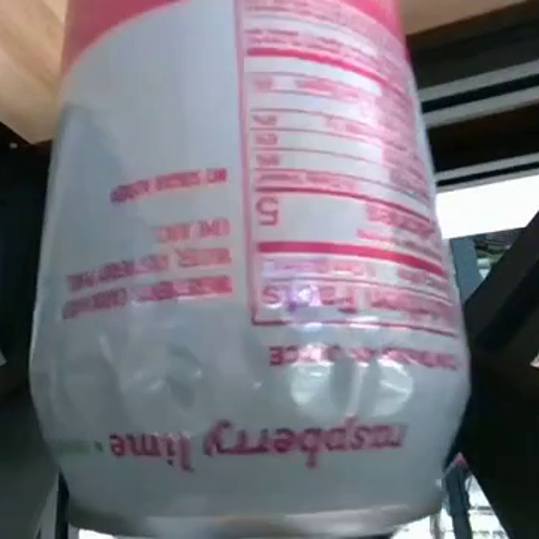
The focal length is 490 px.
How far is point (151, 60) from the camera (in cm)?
7.1
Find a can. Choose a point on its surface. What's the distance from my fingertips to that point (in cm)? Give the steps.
Where the fingertips would meet: at (270, 352), depth ≈ 10.9 cm
Can: at (249, 358), depth ≈ 5.9 cm
Forward = object depth - fingertip depth = 5.9 - 10.9 = -5.0 cm
Right of the fingertips ≈ -0.7 cm
Down from the fingertips ≈ -0.8 cm
Distance = √(forward² + right² + down²) = √((-5.0)² + (-0.7)² + (-0.8)²) = 5.1 cm
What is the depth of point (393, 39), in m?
0.084
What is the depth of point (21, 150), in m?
0.199
